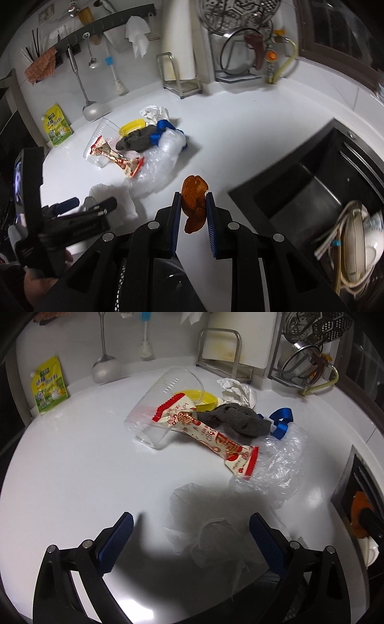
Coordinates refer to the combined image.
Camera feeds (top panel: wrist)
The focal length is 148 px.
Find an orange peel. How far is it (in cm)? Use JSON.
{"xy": [194, 199], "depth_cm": 11.6}
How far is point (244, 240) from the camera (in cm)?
6.3
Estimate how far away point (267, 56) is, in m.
0.369
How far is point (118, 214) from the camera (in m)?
0.188
